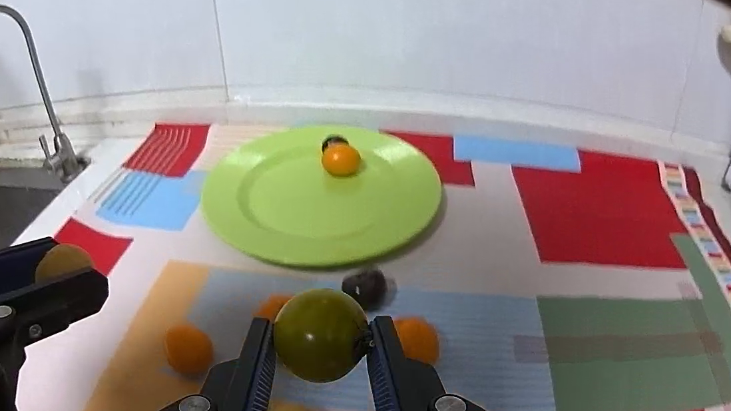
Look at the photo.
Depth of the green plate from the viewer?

37.7 cm or so.

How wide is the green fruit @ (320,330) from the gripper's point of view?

Roughly 2.6 cm.

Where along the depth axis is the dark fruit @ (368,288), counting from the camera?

The camera is 26.5 cm from the dark fruit @ (368,288).

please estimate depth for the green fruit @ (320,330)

Approximately 10.7 cm.

